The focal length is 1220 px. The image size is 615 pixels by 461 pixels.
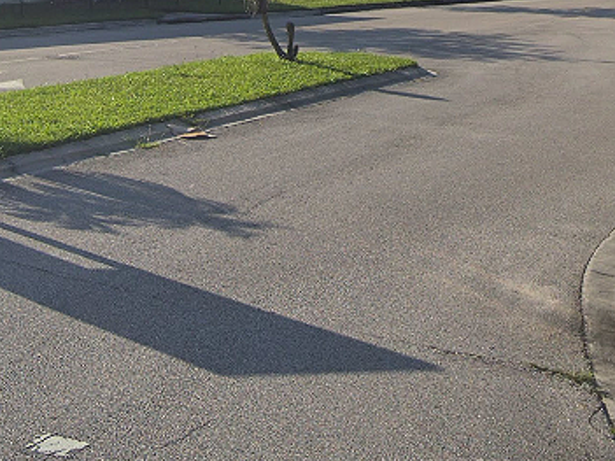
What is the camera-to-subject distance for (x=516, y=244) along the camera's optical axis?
28.8 feet

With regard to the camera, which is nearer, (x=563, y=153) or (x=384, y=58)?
(x=563, y=153)

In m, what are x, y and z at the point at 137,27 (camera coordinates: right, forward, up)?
(-4.02, 28.69, 4.81)

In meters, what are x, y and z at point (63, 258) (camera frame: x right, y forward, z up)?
(-1.60, 8.09, -0.18)

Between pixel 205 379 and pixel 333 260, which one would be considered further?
pixel 333 260

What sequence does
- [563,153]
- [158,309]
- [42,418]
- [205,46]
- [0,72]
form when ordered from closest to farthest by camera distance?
[42,418] → [158,309] → [563,153] → [0,72] → [205,46]

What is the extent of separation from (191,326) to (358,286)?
129 centimetres

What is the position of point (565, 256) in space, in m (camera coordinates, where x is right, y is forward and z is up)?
(1.80, 8.52, -0.18)

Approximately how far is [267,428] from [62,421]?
900 mm

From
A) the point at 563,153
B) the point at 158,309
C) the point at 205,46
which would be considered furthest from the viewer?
the point at 205,46

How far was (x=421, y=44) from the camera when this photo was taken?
23.8 metres

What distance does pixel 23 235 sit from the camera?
28.3 ft

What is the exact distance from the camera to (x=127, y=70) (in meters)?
18.3

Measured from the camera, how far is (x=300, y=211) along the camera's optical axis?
958 cm

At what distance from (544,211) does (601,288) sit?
81.6 inches

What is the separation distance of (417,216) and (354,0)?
29104mm

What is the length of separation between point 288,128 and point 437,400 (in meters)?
7.75

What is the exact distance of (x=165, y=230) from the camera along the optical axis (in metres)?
8.84

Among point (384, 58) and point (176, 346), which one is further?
point (384, 58)

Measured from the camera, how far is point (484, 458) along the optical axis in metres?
5.21

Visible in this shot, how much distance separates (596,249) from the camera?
8714mm

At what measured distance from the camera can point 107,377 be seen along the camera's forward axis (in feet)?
19.6

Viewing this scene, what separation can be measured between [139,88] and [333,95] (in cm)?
255
